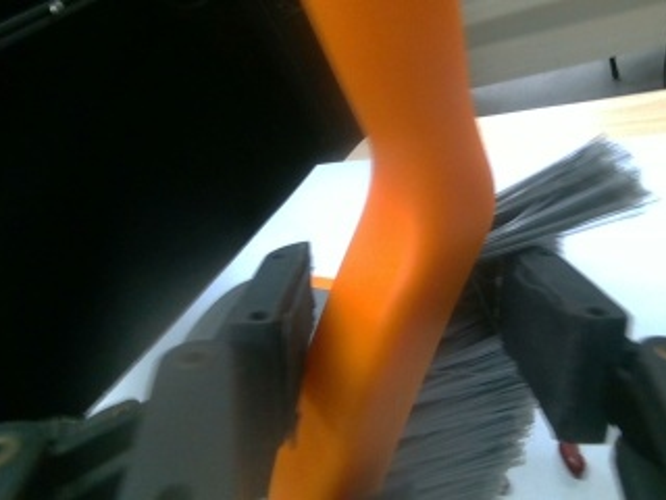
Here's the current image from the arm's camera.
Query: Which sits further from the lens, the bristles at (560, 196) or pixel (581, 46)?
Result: Pixel (581, 46), it's more distant.
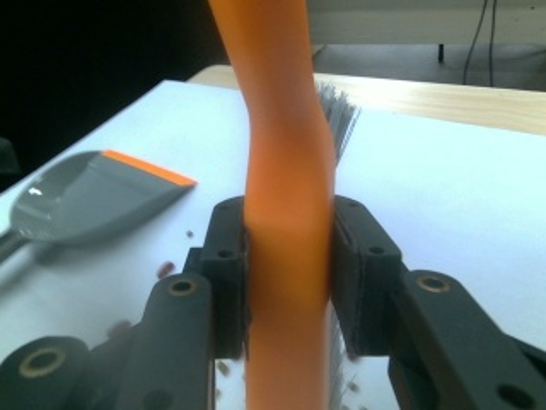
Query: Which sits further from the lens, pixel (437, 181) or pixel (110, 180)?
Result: Pixel (110, 180), it's more distant.
